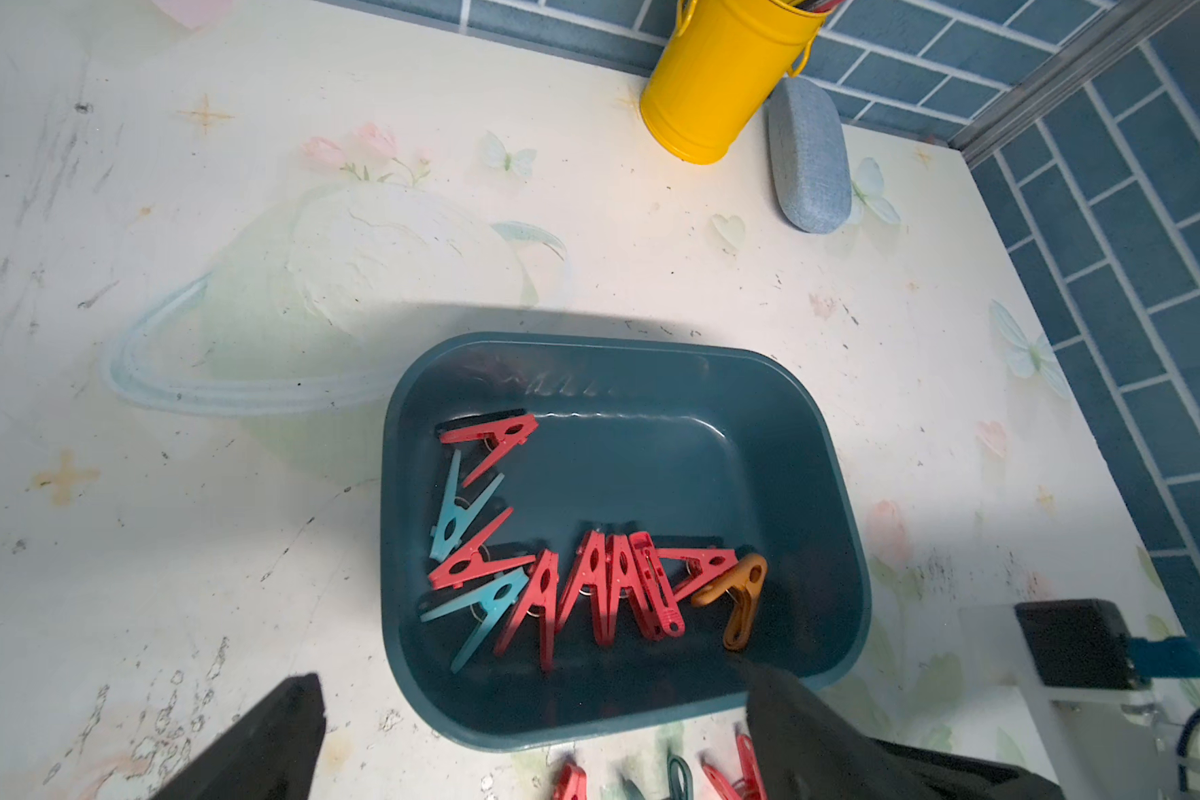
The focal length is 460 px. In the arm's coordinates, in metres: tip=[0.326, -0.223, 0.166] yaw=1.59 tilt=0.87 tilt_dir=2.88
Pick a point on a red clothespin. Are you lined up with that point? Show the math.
Red clothespin: pixel (505, 433)
Going straight down, the gripper lands at: (441, 629)
Offset right in the picture ≈ 0.029 m
Offset up in the picture ≈ 0.096 m
Picture right, in the arm's axes = (cos(yaw), sin(yaw)) = (cos(1.59), sin(1.59)) = (-0.019, 1.000)
Picture up, in the arm's axes = (-sin(yaw), cos(yaw)) = (-1.000, -0.019)
Move = offset right × picture right + offset up × picture up = 0.029 × (-0.019, 1.000) + 0.096 × (-1.000, -0.019) = (-0.097, 0.027) m
Goal = tip + move = (0.326, -0.223) + (-0.097, 0.027) = (0.229, -0.196) m
Distance to move = √((-0.097)² + 0.027²) = 0.101 m
Lined up (within 0.02 m)? 0.101 ≥ 0.02, so no
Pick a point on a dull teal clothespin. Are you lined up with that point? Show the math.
Dull teal clothespin: pixel (496, 594)
Going straight down, the gripper lands at: (441, 629)
Offset right in the picture ≈ 0.027 m
Offset up in the picture ≈ 0.015 m
Picture right, in the arm's axes = (cos(yaw), sin(yaw)) = (cos(1.59), sin(1.59)) = (-0.019, 1.000)
Picture up, in the arm's axes = (-sin(yaw), cos(yaw)) = (-1.000, -0.019)
Move = offset right × picture right + offset up × picture up = 0.027 × (-0.019, 1.000) + 0.015 × (-1.000, -0.019) = (-0.016, 0.027) m
Goal = tip + move = (0.326, -0.223) + (-0.016, 0.027) = (0.310, -0.196) m
Distance to move = √((-0.016)² + 0.027²) = 0.031 m
Lined up (within 0.02 m)? 0.031 ≥ 0.02, so no
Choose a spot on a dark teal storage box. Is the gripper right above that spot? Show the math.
Dark teal storage box: pixel (678, 444)
Going straight down, the gripper lands at: (441, 629)
Offset right in the picture ≈ 0.148 m
Offset up in the picture ≈ 0.102 m
Picture right, in the arm's axes = (cos(yaw), sin(yaw)) = (cos(1.59), sin(1.59)) = (-0.019, 1.000)
Picture up, in the arm's axes = (-sin(yaw), cos(yaw)) = (-1.000, -0.019)
Move = offset right × picture right + offset up × picture up = 0.148 × (-0.019, 1.000) + 0.102 × (-1.000, -0.019) = (-0.105, 0.146) m
Goal = tip + move = (0.326, -0.223) + (-0.105, 0.146) = (0.221, -0.077) m
Distance to move = √((-0.105)² + 0.146²) = 0.180 m
Lined up (within 0.02 m)? 0.180 ≥ 0.02, so no
